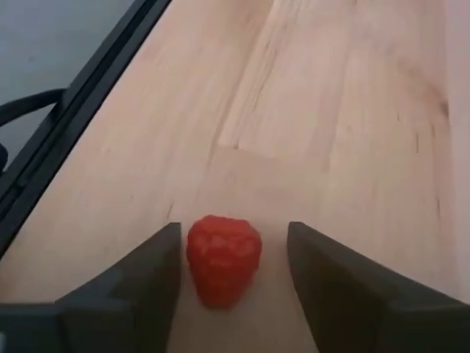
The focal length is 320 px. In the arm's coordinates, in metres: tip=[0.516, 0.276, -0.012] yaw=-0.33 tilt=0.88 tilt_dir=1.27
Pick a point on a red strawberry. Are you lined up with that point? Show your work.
Red strawberry: pixel (223, 259)
Spot straight below the gripper: (239, 231)
Gap right in the image ≈ -0.006 m
Gap up in the image ≈ -0.016 m
Image right, in the arm's axes = (cos(yaw), sin(yaw)) = (cos(-0.33), sin(-0.33)) = (0.946, -0.324)
Image up, in the arm's axes = (-sin(yaw), cos(yaw)) = (0.324, 0.946)
Move = gap right × image right + gap up × image up = -0.006 × (0.946, -0.324) + (-0.016) × (0.324, 0.946) = (-0.011, -0.013) m
Target = tip + move = (0.516, 0.276) + (-0.011, -0.013) = (0.505, 0.263) m
Length of the move = √((-0.011)² + (-0.013)²) = 0.017 m
Lined up (within 0.02 m)? 0.017 < 0.02, so yes
